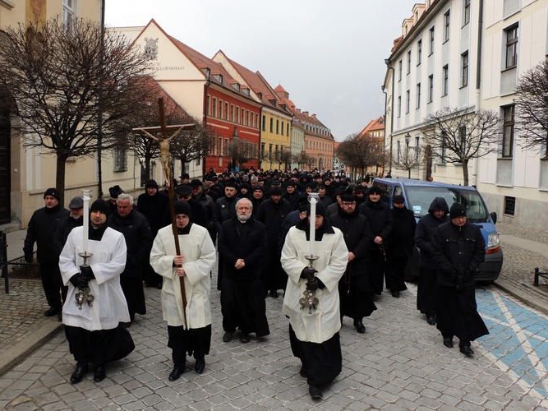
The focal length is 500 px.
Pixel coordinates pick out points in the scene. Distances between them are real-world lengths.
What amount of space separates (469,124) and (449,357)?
562 inches

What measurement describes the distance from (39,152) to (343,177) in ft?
41.0

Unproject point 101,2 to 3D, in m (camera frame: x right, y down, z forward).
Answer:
(-6.61, -7.80, 19.32)

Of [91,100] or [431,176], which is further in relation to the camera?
[431,176]

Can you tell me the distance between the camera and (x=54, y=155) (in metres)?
16.8

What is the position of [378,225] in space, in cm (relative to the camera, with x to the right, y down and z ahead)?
(173, 33, 822)

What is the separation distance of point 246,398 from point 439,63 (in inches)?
1111

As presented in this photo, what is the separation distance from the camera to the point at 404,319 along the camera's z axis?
23.7 feet

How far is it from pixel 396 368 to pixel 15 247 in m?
10.2

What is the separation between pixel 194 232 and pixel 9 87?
5.40 metres

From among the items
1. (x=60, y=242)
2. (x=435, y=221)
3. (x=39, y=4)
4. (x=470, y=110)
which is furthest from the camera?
(x=470, y=110)

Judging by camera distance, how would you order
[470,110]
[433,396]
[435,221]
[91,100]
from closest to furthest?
1. [433,396]
2. [435,221]
3. [91,100]
4. [470,110]

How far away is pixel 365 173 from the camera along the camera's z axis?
45033mm

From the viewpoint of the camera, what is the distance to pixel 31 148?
15.0 metres

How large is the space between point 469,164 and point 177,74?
3053cm

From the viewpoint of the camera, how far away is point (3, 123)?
47.4ft

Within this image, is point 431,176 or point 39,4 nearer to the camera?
point 39,4

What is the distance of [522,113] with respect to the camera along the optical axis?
30.0ft

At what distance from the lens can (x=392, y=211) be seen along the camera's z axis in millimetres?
8734

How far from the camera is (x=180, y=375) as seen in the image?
504 cm

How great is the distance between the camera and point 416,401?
14.8ft

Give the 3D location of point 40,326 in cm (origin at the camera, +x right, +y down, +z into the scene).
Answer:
(-292, 152, 633)

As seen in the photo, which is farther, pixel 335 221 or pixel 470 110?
pixel 470 110
